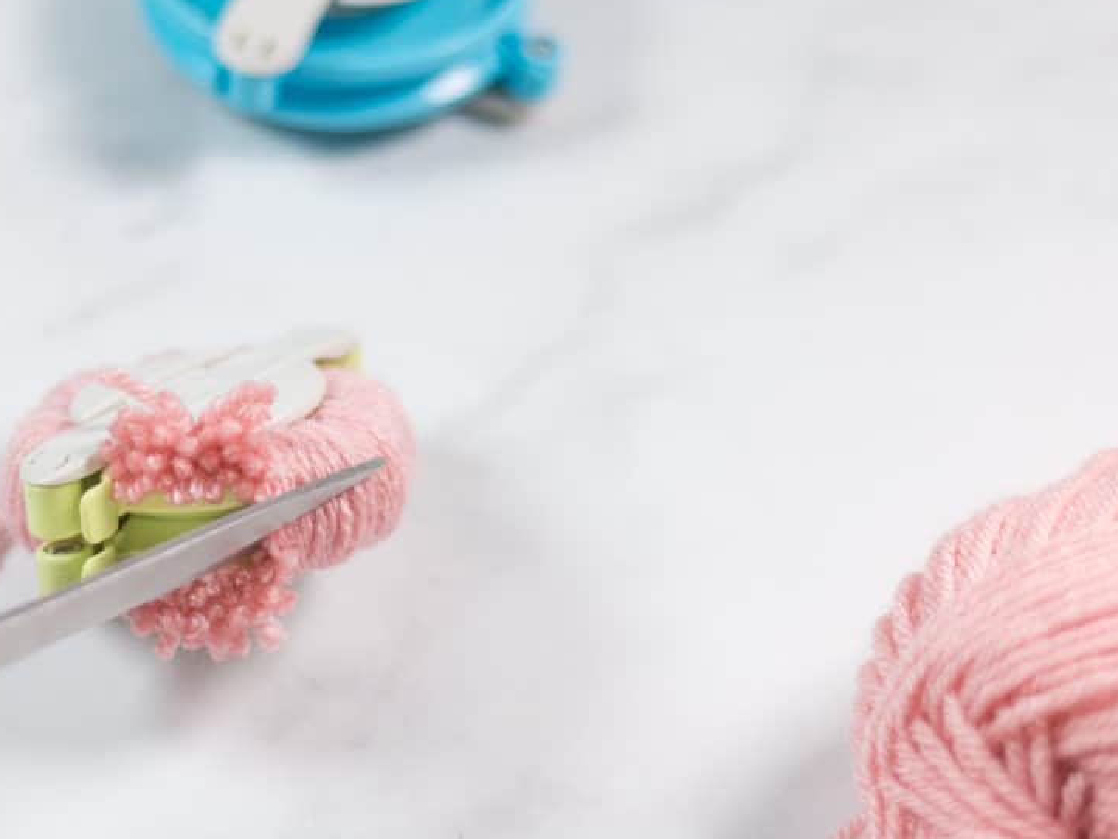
Tell me how far into the scene the metal scissor blade sits, measured from the camera.
Answer:
0.330 meters
Give me the range from the camera to the teal plastic body.
Answer:
0.434 meters
How far is it from the spot at [973, 124] over to the metal scissor blade at [144, 576]?
Answer:
0.192 meters
How far away from the viewer does the pom pom maker clasp at [154, 517] sit?
Answer:
0.347 meters
What is the direct line distance between the pom pom maker clasp at [154, 517] and the teal plastic body at [355, 41]?
Answer:
0.117 meters
